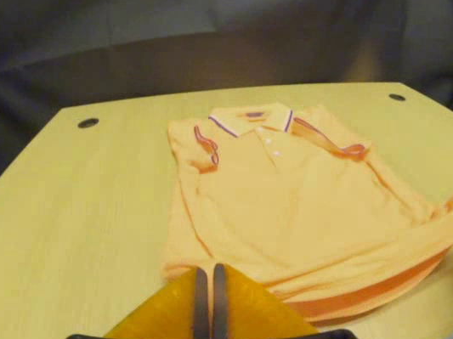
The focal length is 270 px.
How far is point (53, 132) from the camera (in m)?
0.66
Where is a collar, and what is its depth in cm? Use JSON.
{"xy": [236, 120], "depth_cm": 59.8}
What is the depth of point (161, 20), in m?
0.74
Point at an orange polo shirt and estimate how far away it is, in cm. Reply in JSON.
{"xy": [293, 209], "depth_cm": 35.1}
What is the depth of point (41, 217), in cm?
37.1
